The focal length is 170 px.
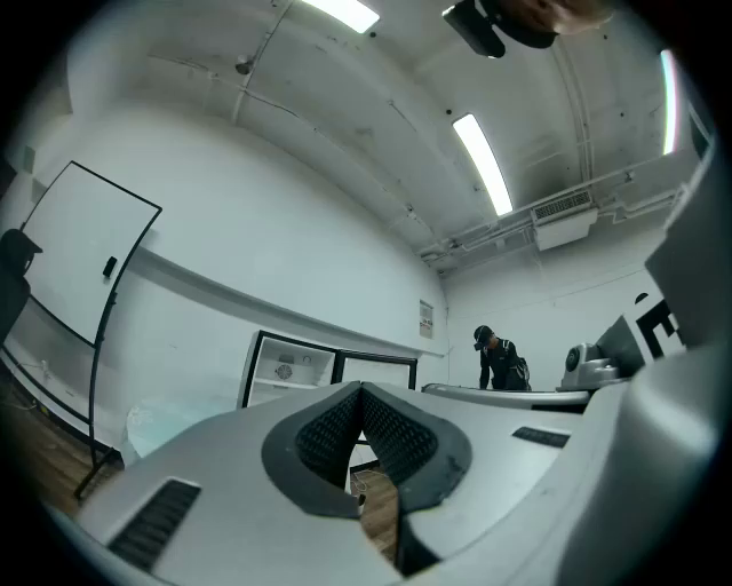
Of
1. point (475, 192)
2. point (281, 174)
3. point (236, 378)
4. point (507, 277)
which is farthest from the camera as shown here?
point (507, 277)

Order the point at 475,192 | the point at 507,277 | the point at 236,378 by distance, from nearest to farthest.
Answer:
the point at 236,378, the point at 475,192, the point at 507,277

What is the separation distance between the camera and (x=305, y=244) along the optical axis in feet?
4.833

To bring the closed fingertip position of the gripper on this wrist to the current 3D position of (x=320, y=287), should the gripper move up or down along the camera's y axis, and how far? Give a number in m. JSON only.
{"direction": "up", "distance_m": 0.097}

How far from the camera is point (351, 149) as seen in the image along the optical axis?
1.544 metres

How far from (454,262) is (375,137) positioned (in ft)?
7.968

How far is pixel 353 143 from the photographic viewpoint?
5.195 feet

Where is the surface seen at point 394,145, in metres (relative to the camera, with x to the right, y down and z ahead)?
(0.304, -1.639, 1.571)

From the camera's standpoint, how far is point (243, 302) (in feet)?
3.725

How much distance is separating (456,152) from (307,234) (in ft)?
6.128

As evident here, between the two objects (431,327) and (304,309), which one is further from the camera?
(431,327)

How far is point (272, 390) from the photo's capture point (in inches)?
31.20

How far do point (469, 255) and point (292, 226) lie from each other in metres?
3.070

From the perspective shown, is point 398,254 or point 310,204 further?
point 398,254

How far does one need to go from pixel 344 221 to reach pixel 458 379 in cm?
301.5

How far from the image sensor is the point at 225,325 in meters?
1.017

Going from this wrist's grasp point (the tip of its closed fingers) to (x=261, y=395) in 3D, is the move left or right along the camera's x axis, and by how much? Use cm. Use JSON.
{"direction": "left", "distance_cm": 56.1}

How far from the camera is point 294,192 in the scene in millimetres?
1505

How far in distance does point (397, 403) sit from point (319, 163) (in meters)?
2.287

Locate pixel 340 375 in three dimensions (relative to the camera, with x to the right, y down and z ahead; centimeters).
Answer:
(-13.0, 41.0, 79.8)

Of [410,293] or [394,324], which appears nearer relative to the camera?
[394,324]

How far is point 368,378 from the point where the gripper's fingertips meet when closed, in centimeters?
79.5

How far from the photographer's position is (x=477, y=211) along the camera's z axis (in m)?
2.110

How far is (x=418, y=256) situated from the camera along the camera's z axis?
2.863 meters

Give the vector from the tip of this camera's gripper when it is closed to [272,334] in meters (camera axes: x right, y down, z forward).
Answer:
(-0.425, 0.133, 0.593)

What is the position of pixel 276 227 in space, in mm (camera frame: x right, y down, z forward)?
(-762, -555, 1310)

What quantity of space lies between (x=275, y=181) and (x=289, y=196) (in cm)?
21.4
